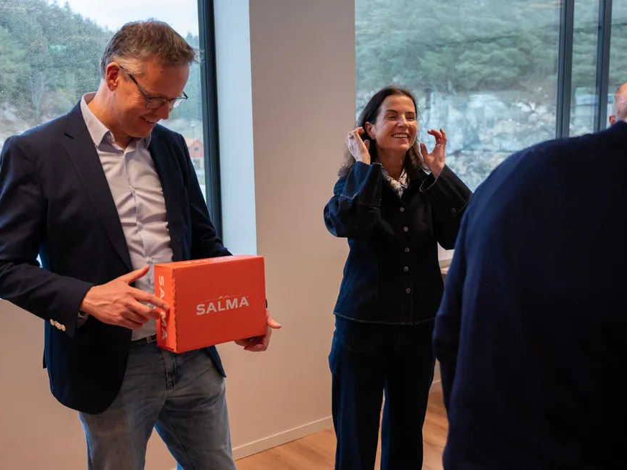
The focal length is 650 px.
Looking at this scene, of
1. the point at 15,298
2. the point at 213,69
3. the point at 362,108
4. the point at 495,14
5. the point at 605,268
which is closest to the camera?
the point at 605,268

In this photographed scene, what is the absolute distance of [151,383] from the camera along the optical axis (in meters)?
1.54

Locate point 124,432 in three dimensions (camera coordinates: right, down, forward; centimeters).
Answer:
(-44, 46, 150)

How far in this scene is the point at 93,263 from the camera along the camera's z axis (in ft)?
4.81

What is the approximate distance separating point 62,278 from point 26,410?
126cm

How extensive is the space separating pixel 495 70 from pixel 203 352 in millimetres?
3340

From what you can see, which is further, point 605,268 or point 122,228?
point 122,228

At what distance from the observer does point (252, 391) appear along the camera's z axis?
301cm

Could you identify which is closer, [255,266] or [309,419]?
[255,266]

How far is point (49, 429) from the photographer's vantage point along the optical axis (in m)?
2.46

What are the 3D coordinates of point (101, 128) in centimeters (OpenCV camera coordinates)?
(-50, -25, 152)

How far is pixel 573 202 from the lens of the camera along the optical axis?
784mm

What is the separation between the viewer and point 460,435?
85cm

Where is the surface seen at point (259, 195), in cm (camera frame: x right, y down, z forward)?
(-24, -18, 289)

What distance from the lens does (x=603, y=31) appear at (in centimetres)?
469

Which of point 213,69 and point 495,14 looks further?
point 495,14

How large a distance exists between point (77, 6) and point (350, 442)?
201 centimetres

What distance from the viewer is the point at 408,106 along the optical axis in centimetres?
225

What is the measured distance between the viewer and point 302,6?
292cm

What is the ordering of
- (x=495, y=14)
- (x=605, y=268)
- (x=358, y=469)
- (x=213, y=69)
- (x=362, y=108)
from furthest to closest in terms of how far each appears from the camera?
1. (x=495, y=14)
2. (x=362, y=108)
3. (x=213, y=69)
4. (x=358, y=469)
5. (x=605, y=268)

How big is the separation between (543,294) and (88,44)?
7.97 ft

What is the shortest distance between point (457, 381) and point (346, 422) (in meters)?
1.40

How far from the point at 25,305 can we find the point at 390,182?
1.22 meters
